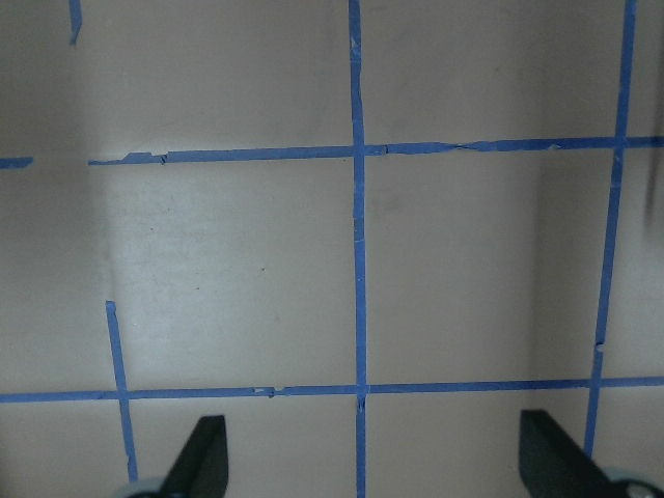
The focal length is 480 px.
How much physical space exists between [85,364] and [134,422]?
0.08 metres

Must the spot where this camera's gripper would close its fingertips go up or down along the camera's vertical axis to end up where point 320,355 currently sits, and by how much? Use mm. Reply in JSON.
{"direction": "down", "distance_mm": 51}

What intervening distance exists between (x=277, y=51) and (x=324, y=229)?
0.17 meters

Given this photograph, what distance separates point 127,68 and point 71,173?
111 mm

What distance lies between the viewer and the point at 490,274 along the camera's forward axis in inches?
18.32

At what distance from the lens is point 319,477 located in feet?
1.69

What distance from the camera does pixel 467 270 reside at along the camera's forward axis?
0.47 m

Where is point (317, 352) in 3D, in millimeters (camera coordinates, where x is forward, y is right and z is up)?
(484, -20, -107)

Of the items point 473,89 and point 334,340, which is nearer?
point 473,89

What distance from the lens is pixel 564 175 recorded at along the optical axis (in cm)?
44.5

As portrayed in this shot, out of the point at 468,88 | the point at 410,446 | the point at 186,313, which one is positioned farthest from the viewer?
the point at 410,446

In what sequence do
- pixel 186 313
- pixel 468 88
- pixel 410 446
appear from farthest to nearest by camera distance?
pixel 410 446 → pixel 186 313 → pixel 468 88

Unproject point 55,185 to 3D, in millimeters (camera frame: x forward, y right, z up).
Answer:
(448, -265, 57)

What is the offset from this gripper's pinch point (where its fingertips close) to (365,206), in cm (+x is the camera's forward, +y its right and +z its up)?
(29.2, 1.5, 9.7)

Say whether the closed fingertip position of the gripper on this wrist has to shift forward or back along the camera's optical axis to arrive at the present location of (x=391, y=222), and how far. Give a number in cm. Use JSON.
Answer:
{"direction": "forward", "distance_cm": 29.5}

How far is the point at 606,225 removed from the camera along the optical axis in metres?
0.45

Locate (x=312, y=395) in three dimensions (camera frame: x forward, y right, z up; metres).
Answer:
(0.494, -0.026, -0.155)

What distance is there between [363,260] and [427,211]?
7.7cm

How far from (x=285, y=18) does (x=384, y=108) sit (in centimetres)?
11.5

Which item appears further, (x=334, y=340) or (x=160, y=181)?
(x=334, y=340)

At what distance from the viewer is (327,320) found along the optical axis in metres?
0.48

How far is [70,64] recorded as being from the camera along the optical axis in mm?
425

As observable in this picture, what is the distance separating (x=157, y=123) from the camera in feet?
1.43

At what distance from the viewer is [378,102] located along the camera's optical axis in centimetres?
43.1

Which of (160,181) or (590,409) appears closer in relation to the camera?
(160,181)

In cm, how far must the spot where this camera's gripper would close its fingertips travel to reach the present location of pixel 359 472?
39.9

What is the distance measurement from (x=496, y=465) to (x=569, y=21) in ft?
1.45
